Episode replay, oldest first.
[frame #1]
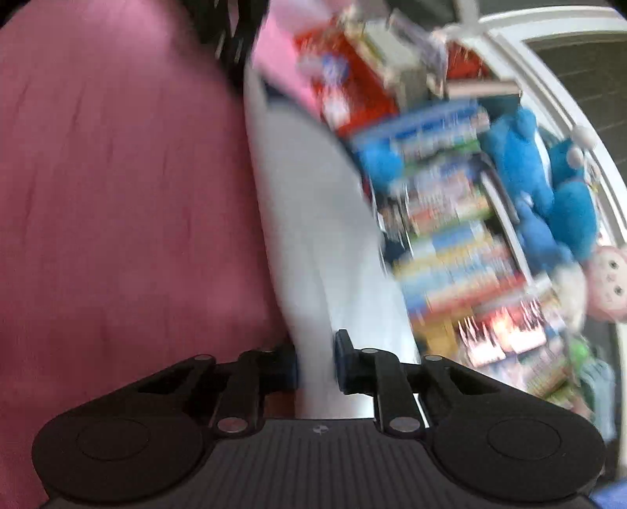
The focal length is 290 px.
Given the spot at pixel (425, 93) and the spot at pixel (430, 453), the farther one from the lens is the spot at pixel (425, 93).
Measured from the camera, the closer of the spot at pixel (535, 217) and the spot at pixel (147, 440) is the spot at pixel (147, 440).
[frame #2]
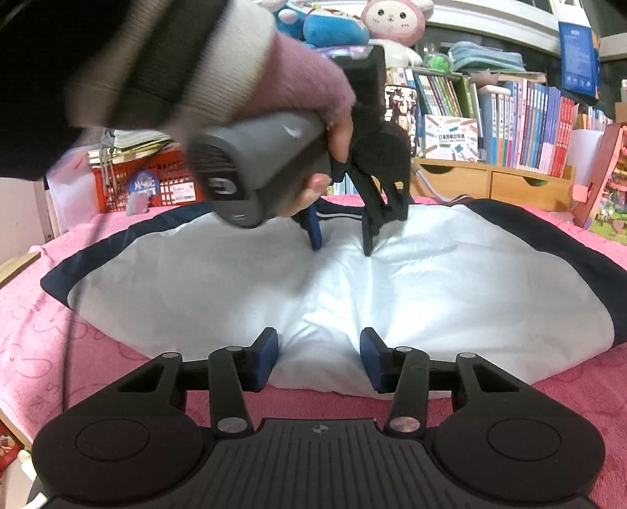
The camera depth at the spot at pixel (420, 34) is 502 millimeters.
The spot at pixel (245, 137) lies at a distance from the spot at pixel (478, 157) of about 593 millimeters.
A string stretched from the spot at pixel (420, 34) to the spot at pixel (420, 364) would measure 756 millimeters.
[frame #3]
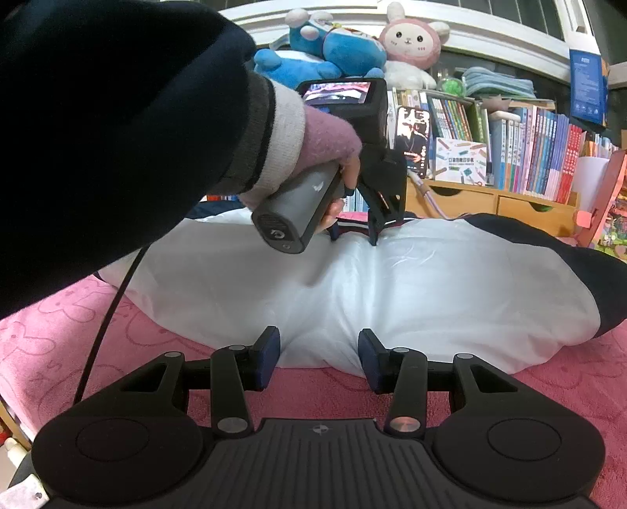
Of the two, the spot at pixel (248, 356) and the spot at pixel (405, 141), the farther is the spot at pixel (405, 141).
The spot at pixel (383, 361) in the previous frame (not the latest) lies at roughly 95 millimeters from the camera.
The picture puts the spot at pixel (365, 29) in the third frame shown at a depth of 588 millimeters.
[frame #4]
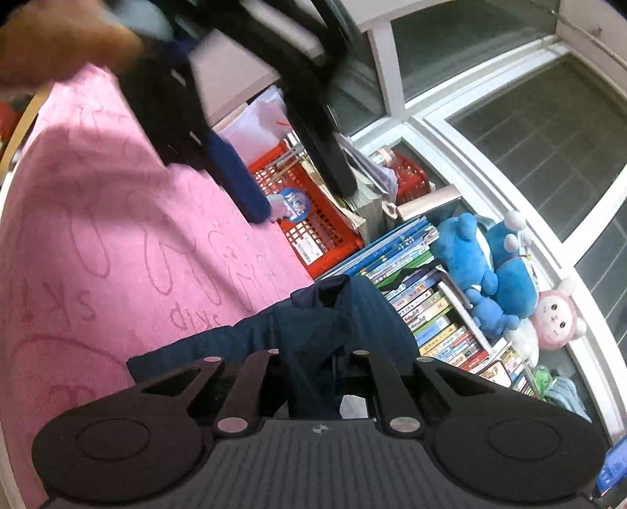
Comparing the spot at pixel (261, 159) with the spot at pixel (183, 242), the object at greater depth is the spot at pixel (261, 159).
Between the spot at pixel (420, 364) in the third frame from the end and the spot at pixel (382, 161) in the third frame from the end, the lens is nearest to the spot at pixel (420, 364) in the third frame from the end.
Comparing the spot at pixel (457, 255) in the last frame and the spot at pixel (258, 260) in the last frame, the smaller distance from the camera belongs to the spot at pixel (258, 260) in the last frame.
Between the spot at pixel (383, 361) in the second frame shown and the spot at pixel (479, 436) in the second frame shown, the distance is 48 millimeters.
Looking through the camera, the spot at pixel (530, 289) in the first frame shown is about 368 millimeters away.
